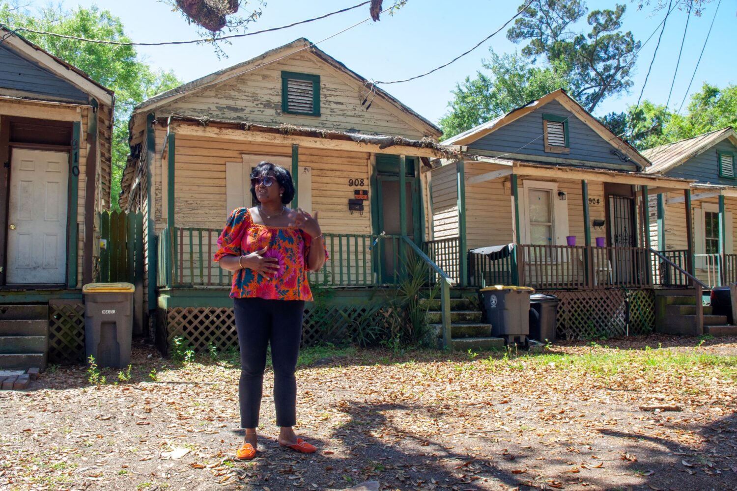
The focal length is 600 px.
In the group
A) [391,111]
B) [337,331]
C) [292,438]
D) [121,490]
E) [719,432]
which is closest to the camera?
[121,490]

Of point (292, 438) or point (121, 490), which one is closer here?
point (121, 490)

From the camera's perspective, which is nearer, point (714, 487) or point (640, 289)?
point (714, 487)

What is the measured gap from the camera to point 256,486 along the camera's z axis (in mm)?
3316

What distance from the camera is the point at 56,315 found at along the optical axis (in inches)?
328

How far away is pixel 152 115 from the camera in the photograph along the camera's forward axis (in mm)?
10547

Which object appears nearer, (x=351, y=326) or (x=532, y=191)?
(x=351, y=326)

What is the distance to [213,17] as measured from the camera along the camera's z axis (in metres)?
8.98

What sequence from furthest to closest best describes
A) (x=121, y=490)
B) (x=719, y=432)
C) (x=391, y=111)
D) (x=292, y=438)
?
(x=391, y=111), (x=719, y=432), (x=292, y=438), (x=121, y=490)

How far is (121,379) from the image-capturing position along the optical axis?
670cm

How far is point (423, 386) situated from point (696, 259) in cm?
1382

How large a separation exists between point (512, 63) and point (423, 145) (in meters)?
27.8

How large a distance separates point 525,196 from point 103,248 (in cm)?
903

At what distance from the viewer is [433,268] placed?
33.0 ft

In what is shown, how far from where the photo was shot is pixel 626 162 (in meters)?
16.0

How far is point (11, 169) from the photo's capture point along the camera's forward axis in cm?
914

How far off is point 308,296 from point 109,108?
729cm

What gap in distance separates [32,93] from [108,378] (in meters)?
4.85

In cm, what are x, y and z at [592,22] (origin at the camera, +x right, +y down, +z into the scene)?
(1244, -1238, 3347)

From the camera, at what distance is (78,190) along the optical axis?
9172 millimetres

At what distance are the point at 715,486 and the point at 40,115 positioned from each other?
8470 mm

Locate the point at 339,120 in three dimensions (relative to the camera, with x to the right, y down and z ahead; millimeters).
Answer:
(-578, -2480, 11898)

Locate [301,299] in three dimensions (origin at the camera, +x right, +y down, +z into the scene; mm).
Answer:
(-409, 331, 3670)
